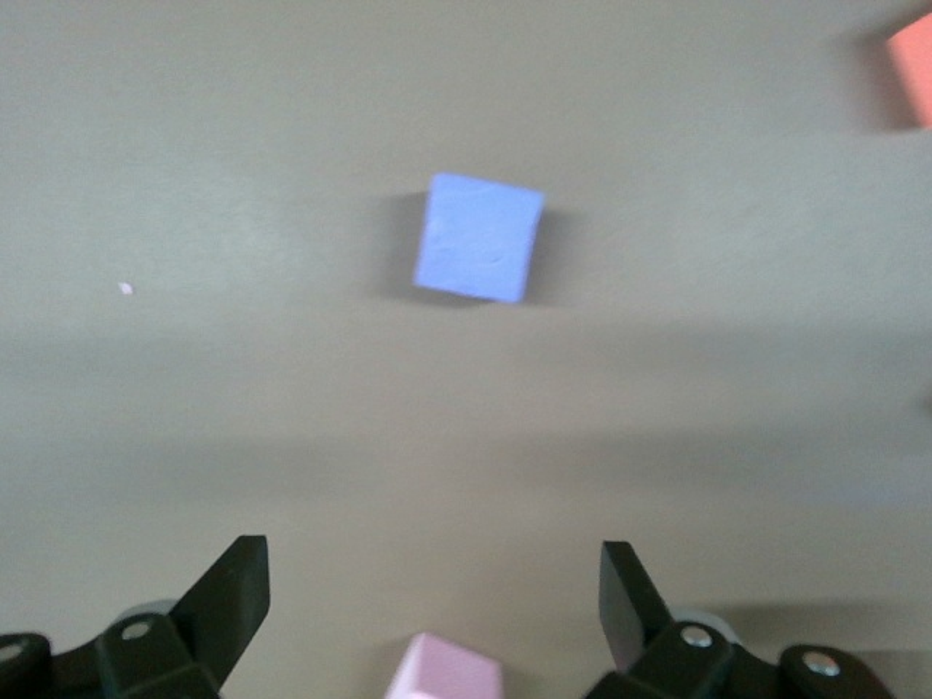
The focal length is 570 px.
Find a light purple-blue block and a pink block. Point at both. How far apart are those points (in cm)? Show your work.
Light purple-blue block: at (481, 222), depth ≈ 30.1 cm
Pink block: at (439, 669), depth ≈ 37.0 cm
Gap in the image plane ≈ 27.9 cm
Depth gap = 37.0 - 30.1 = 6.9 cm
Straight-line distance = sqrt(gap in the image plane^2 + depth gap^2) = sqrt(27.9^2 + 6.9^2) = 28.7 cm
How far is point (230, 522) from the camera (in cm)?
38.5
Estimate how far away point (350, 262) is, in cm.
36.0
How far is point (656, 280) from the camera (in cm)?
36.3
